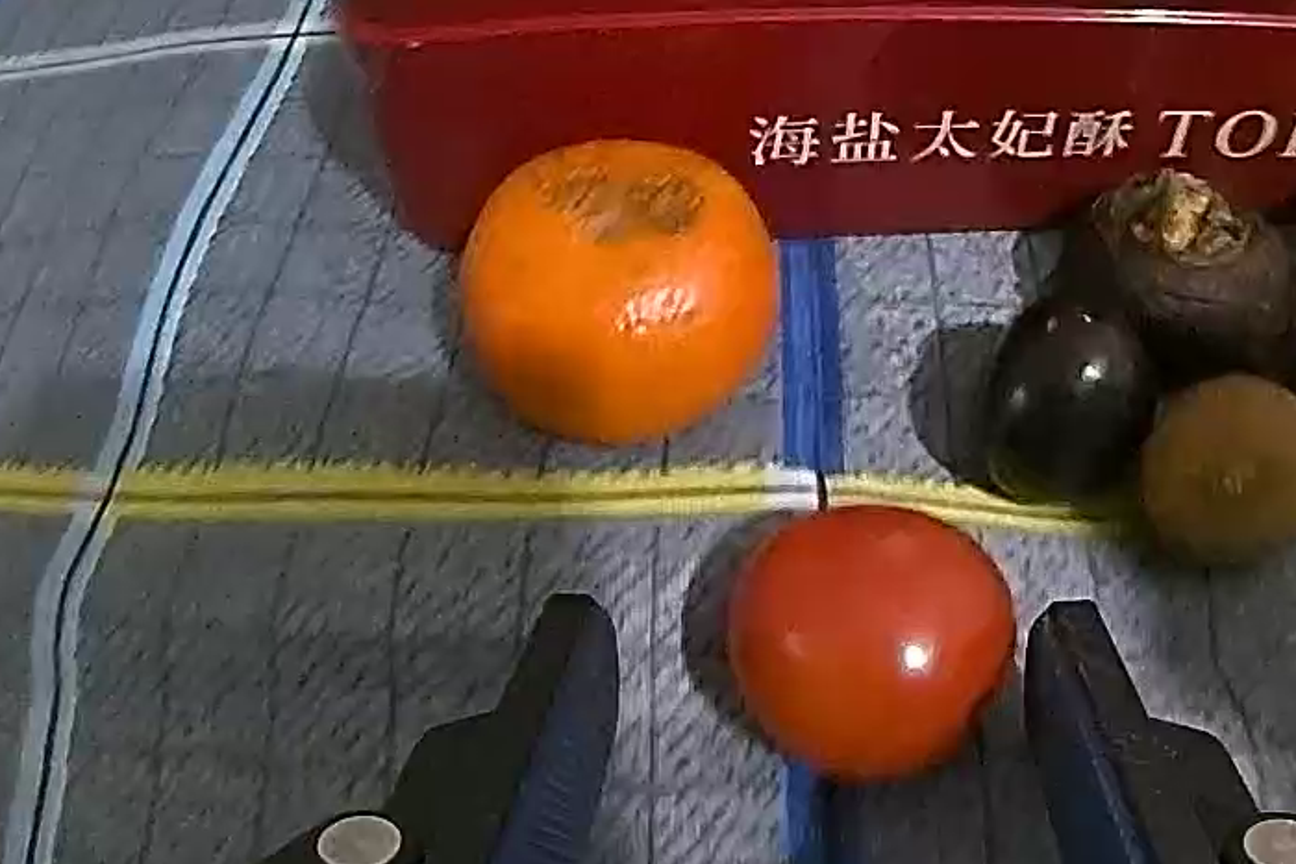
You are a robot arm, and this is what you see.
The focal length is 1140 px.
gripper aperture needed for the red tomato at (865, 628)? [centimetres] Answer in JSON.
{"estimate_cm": 3.0}
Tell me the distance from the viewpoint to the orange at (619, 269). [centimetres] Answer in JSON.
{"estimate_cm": 13.6}
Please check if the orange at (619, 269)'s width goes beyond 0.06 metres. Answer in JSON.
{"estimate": false}
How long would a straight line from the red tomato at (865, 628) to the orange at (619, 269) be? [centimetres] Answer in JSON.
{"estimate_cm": 5.3}
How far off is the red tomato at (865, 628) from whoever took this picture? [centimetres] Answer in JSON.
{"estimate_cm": 11.2}
